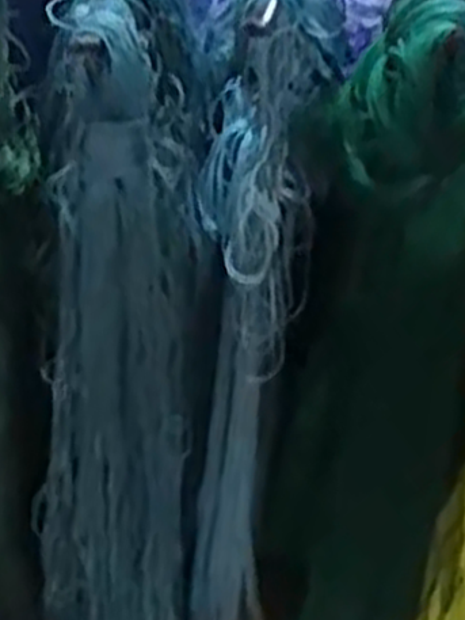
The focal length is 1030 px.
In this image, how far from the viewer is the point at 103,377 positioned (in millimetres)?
711

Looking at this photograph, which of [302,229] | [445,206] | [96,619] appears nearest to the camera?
[445,206]

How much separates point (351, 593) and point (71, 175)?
391mm

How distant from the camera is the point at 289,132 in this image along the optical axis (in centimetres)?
66.8

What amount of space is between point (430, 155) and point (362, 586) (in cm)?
37.6

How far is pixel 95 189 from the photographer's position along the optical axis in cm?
63.9

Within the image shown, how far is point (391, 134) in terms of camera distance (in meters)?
0.563

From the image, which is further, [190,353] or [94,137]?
[190,353]

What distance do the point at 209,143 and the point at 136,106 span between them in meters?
0.096

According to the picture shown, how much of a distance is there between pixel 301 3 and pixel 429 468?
334 millimetres

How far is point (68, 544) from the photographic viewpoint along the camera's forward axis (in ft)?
2.652

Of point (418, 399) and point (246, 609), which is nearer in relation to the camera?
point (418, 399)

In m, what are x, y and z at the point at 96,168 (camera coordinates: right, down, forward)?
(-0.082, -0.084, 0.631)

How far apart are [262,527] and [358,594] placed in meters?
0.097

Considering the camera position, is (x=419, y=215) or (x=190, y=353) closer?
(x=419, y=215)

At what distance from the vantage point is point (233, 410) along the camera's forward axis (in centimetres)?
75.7

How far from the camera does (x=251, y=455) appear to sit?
79.0 centimetres

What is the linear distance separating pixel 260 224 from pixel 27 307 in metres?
0.180

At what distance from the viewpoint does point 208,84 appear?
0.692 meters

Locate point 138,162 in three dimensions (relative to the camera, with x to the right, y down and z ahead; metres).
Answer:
(-0.056, -0.087, 0.627)

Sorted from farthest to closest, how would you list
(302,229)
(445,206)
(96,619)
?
(96,619)
(302,229)
(445,206)

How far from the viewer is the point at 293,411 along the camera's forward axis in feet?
2.511

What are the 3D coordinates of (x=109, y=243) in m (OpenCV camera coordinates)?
(-0.078, -0.041, 0.658)
